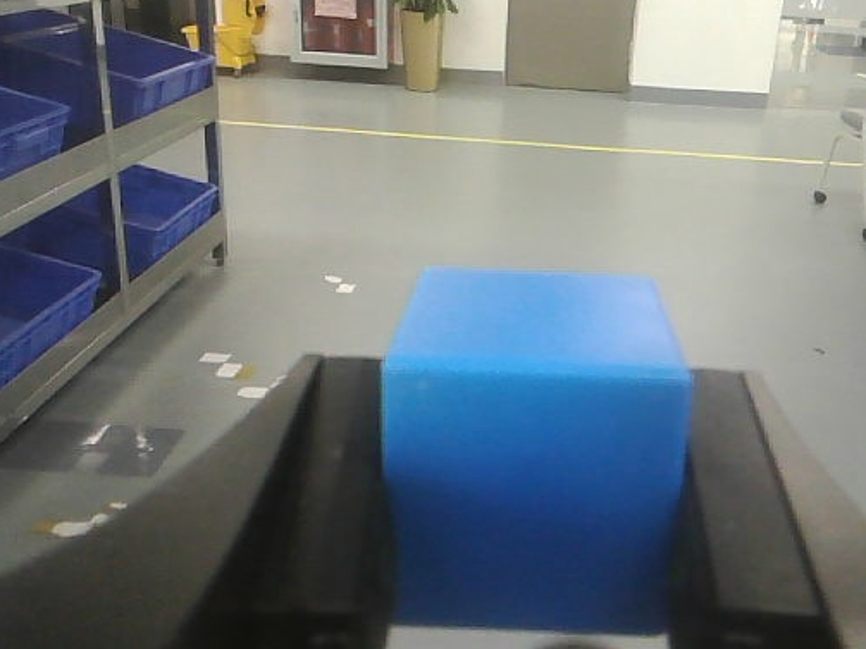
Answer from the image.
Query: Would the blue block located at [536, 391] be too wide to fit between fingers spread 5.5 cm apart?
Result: No
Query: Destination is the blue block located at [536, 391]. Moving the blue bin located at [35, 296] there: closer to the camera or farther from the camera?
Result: Closer
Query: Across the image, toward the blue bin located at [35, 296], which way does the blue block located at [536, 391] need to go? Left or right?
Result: Left
